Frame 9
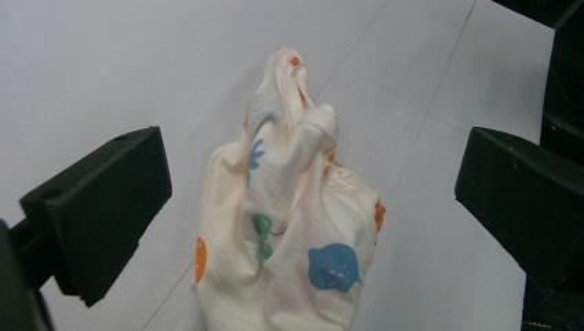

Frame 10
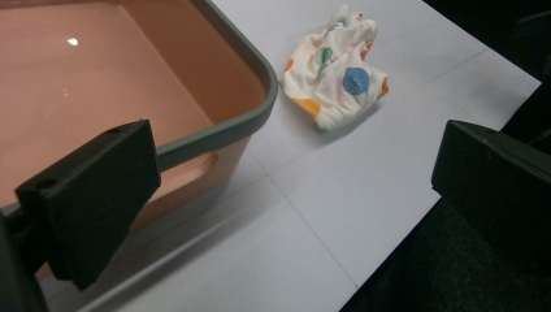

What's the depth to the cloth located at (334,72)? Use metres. 0.28 m.
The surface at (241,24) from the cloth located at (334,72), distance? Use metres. 0.14 m.
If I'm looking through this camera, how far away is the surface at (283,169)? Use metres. 0.23 m.
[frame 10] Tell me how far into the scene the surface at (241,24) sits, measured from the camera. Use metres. 0.34 m.
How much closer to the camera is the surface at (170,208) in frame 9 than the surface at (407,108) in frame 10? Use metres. 0.15 m.
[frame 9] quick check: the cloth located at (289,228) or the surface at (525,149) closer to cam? The surface at (525,149).
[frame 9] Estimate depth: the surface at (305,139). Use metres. 0.16 m.
